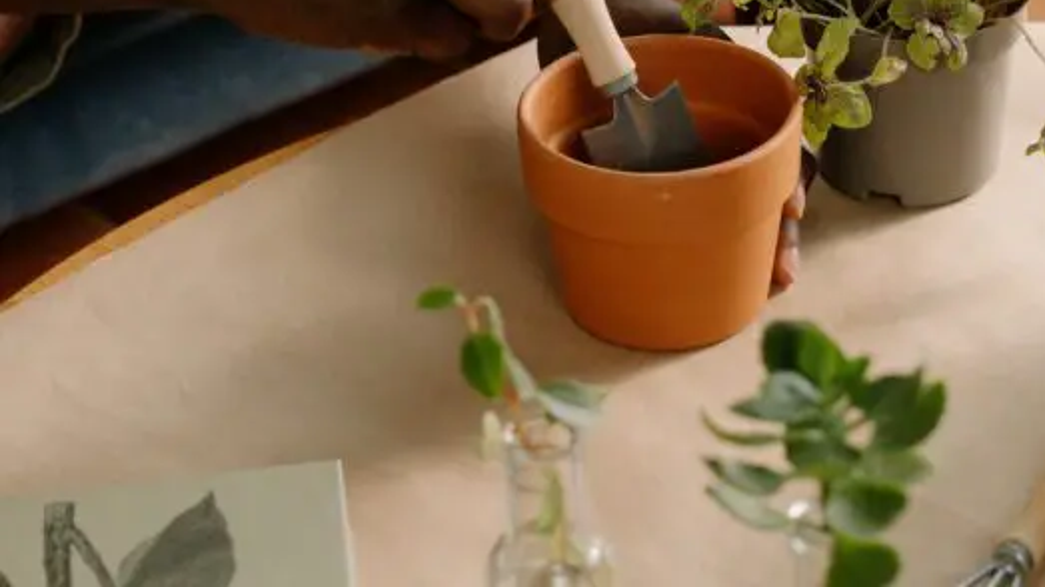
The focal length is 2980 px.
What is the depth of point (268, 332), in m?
1.369
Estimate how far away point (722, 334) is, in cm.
135.8
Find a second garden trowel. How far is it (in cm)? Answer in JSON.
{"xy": [620, 82], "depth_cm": 133.7}
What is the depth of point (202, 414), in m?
1.325
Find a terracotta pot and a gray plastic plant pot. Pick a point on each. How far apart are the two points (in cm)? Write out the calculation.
Terracotta pot: at (666, 216), depth ≈ 129.9 cm
Gray plastic plant pot: at (926, 126), depth ≈ 140.6 cm
Difference across the image ≈ 12.5 cm
Depth difference = 140.6 − 129.9 = 10.7 cm
Straight-line distance = √(difference across the image² + depth difference²) = √(12.5² + 10.7²) = 16.5 cm
